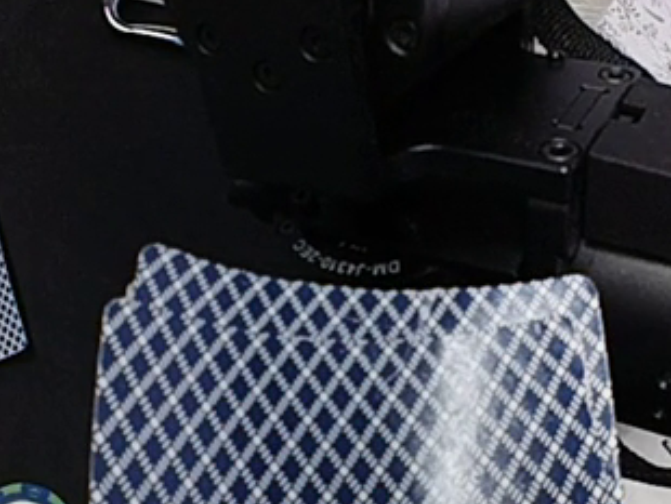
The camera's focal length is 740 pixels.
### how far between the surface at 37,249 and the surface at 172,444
10.2 in.

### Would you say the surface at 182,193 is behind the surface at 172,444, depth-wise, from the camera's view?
Yes.

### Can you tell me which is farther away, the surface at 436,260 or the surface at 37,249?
The surface at 37,249.

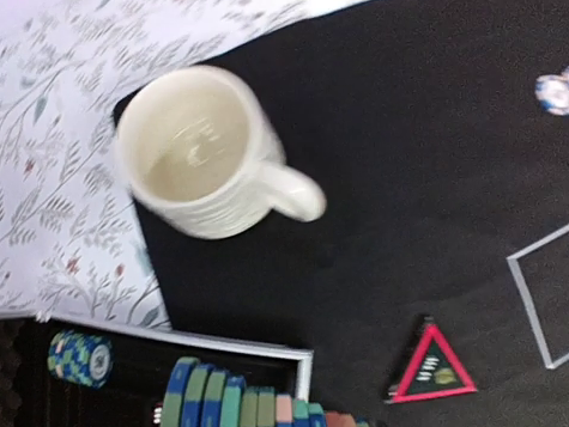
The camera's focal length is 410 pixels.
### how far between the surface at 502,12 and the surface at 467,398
13.4 in.

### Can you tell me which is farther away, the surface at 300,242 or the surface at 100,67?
The surface at 100,67.

